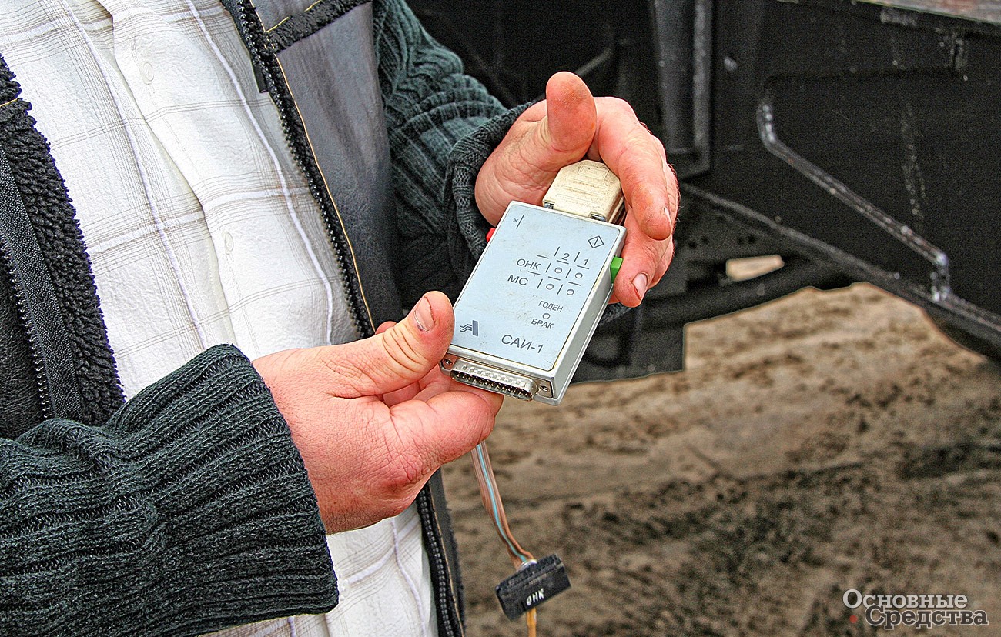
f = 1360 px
The camera sees the beige connector plug at [587, 192] at a depth of 0.646 meters.
The camera sees the metal device at [540, 288] at a depth of 0.612 meters.
From the viewpoint of this photo, the d-sub connector at [493, 380] is 0.585 meters away.
